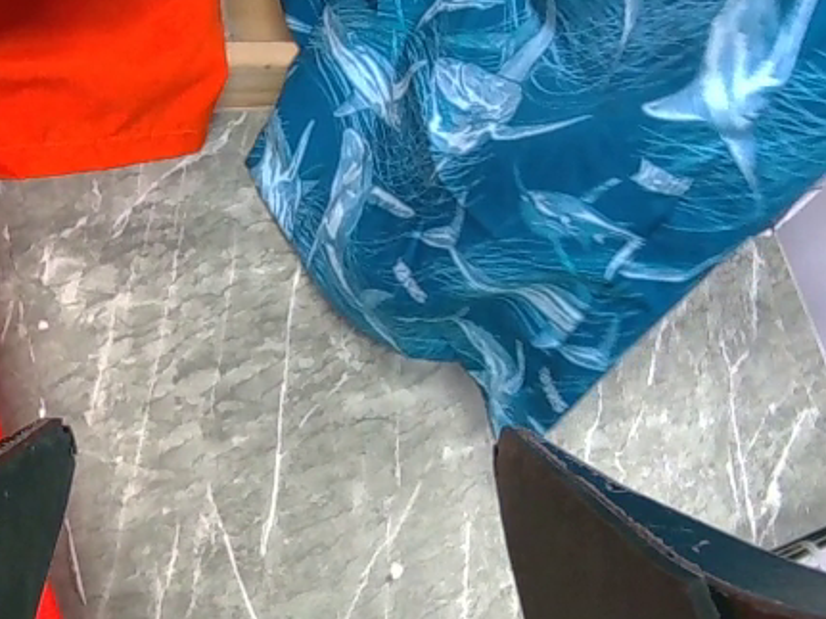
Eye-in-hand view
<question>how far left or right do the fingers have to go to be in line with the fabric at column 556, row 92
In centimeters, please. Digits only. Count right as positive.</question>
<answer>9.5</answer>
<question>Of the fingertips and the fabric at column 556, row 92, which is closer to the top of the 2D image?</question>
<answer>the fabric at column 556, row 92</answer>
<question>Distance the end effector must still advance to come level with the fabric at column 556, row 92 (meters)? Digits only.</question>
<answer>0.175</answer>
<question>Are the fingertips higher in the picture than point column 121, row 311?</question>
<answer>no</answer>
